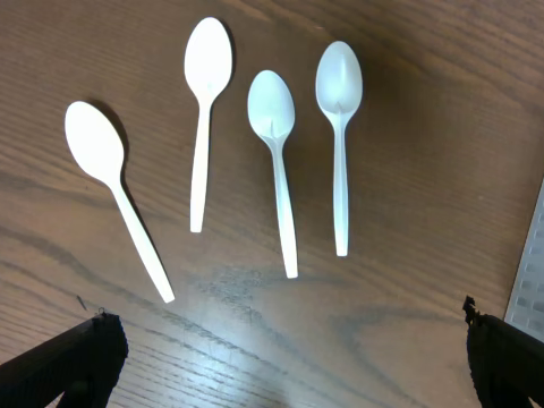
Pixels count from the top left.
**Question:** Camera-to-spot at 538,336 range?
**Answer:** Looking through the camera, the spot at 538,336 is about 237 millimeters away.

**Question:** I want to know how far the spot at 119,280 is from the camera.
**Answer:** The spot at 119,280 sits 292 millimeters from the camera.

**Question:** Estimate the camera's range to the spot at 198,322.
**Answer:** The estimated depth of the spot at 198,322 from the camera is 288 millimeters.

